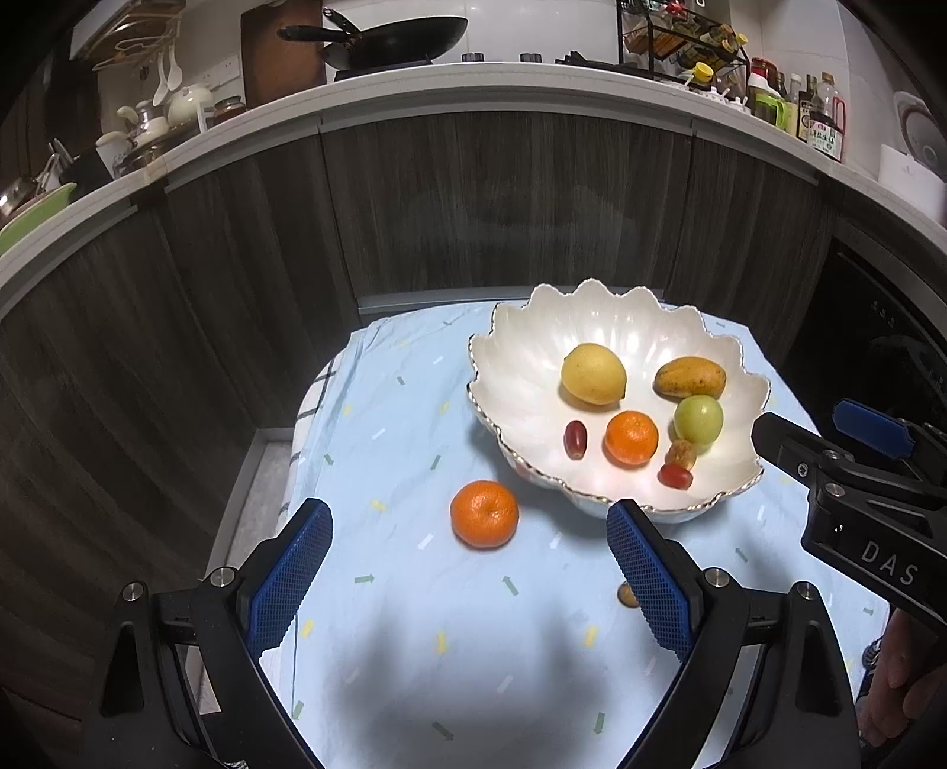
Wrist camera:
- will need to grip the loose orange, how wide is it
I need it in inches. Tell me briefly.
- Looks like 1.9 inches.
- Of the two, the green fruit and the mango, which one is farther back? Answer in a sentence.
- The mango is further.
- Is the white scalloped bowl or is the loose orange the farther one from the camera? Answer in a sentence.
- I'd go with the white scalloped bowl.
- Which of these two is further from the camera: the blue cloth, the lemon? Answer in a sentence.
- That's the lemon.
